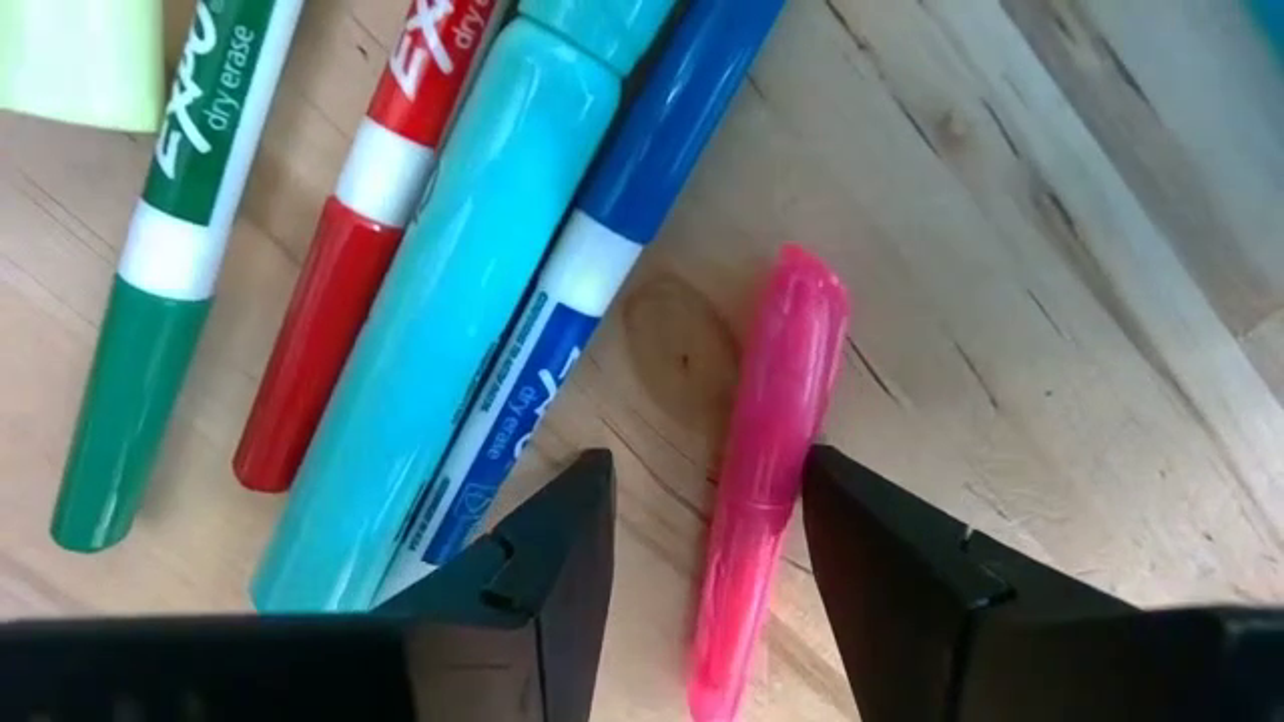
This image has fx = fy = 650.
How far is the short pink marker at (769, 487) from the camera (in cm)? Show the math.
Real size ≈ 1.2 cm
Edges: (719, 477), (798, 494)
Size in the image = √((798 − 719)² + (494 − 477)²) = 81 px
Depth = focal length × real size / size in the image = 650 × 1.2 / 81 = 9.6 cm
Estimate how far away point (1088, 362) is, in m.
0.096
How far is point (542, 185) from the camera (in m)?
0.082
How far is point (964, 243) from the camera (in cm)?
9.0
